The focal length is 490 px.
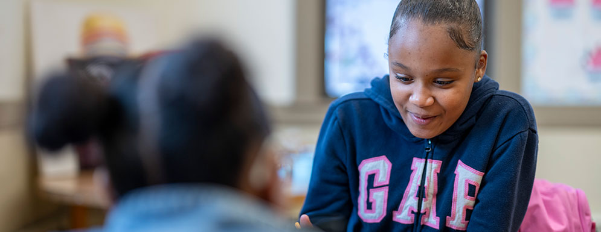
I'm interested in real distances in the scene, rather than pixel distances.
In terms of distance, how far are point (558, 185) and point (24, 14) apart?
2.75m

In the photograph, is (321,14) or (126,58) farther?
(321,14)

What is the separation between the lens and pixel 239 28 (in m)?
3.06

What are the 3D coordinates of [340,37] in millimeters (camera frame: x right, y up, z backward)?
(258, 501, -3115)

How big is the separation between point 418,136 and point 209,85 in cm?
60

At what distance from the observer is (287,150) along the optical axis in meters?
2.45

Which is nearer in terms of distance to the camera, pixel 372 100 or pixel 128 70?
pixel 128 70

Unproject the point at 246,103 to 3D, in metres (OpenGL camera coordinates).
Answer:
(-0.07, 0.01, -0.60)

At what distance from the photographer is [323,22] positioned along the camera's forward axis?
3.11m

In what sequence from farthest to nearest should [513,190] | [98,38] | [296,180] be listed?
[98,38] > [296,180] > [513,190]

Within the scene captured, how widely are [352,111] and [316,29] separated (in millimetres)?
1982

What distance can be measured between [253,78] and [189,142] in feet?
0.40

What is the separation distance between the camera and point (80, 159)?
2.52m

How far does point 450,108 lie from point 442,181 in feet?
0.54

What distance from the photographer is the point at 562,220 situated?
113 centimetres

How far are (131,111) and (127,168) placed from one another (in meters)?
0.07

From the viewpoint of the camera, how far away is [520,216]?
1.05 meters

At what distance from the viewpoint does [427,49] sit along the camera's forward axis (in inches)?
37.7

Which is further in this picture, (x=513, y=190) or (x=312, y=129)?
(x=312, y=129)

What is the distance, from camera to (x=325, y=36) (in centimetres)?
313

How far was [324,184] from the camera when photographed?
1.12 m

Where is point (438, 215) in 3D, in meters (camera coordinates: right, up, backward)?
(0.29, -0.21, -1.04)

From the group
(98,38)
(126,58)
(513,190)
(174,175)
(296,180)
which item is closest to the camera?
(174,175)
